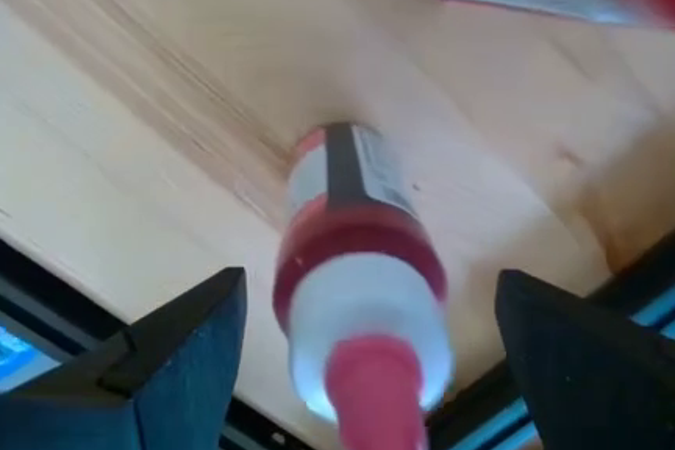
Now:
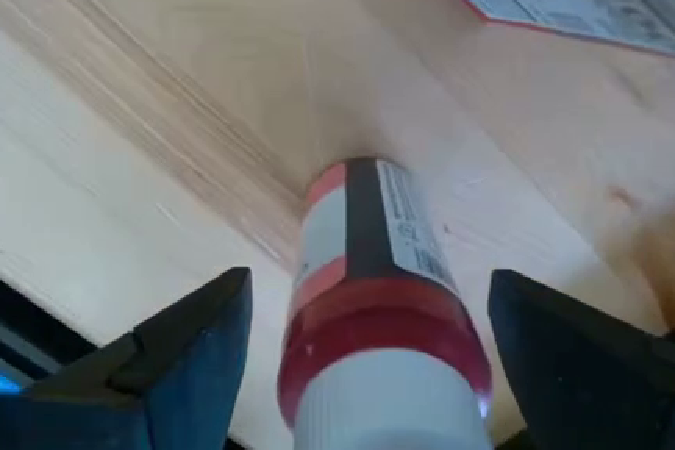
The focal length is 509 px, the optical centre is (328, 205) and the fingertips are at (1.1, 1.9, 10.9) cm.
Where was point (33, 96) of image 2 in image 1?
[40, 70]
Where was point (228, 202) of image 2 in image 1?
[221, 166]
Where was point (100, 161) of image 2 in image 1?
[103, 130]
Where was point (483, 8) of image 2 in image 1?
out of view
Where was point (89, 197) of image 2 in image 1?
[93, 164]
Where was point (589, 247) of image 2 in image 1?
[541, 202]
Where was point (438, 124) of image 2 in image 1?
[405, 92]
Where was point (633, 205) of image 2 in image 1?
[578, 163]
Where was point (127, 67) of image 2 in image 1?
[128, 43]
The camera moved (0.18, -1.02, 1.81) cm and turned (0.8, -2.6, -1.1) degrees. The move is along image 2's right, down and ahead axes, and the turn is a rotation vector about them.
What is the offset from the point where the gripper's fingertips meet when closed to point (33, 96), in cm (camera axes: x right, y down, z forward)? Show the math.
Same point in image 1: (40, 70)
Lens distortion: small
With the camera's turn undone = (40, 70) rotated by (-0.8, 2.6, 1.1) degrees = (73, 76)
Disparity in x = 73 - 33 = 40 px
Pixels from centre = 73 - 328 = -255 px
Depth = (focal length * move right - pixels from centre * move ahead) / disparity = (509 * 0.18 - (-255) * 1.81) / 40 = (91.62 - (-461.55)) / 40 = 553.17 / 40 = 13.8 cm
Right of the camera = (x - centre x) * depth / focal length = (33 - 328) * 13.8 / 509 = -8.0 cm
Down from the camera = (y - centre y) * depth / focal length = (96 - 205) * 13.8 / 509 = -3.0 cm
From the fingertips = (right, down, depth) - fingertips = (-8.0, -3.0, 13.8) - (1.1, 1.9, 10.9) = (-9.1, -4.9, 2.9) cm
Between the fingers? no
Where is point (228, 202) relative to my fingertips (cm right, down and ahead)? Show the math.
Same point in image 1: (221, 166)
Lens distortion: small
With the camera's turn undone = (221, 166) rotated by (-0.8, 2.6, 1.1) degrees = (246, 172)
Disparity in y = 172 - 202 = -30 px
Pixels from centre = 172 - 205 = -33 px
Depth = (focal length * move down - pixels from centre * move ahead) / disparity = (509 * (-1.02) - (-33) * 1.81) / (-30) = (-519.18 - (-59.73)) / (-30) = -459.45 / (-30) = 15.3 cm
Right of the camera = (x - centre x) * depth / focal length = (228 - 328) * 15.3 / 509 = -3.0 cm
Down from the camera = (y - centre y) * depth / focal length = (202 - 205) * 15.3 / 509 = -0.1 cm
From the fingertips = (right, down, depth) - fingertips = (-3.0, -0.1, 15.3) - (1.1, 1.9, 10.9) = (-4.1, -2.0, 4.4) cm
Between the fingers? no
